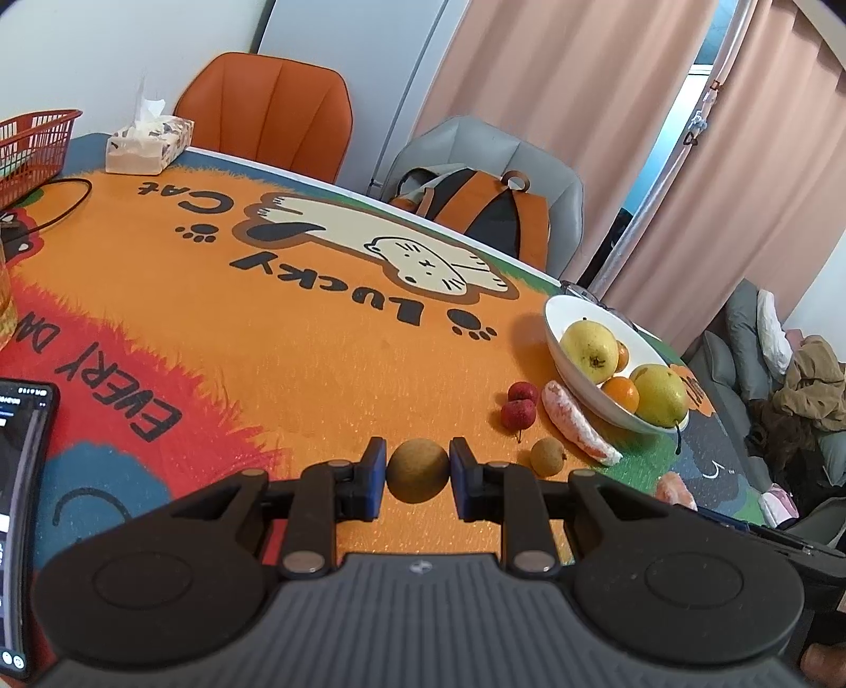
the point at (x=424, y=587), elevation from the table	0.133 metres
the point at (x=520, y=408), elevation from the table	0.023 metres
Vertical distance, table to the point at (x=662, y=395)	0.053 metres
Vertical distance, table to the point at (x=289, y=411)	0.000 metres
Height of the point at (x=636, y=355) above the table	0.026 metres
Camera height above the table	0.191 metres
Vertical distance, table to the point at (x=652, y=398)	0.044 metres
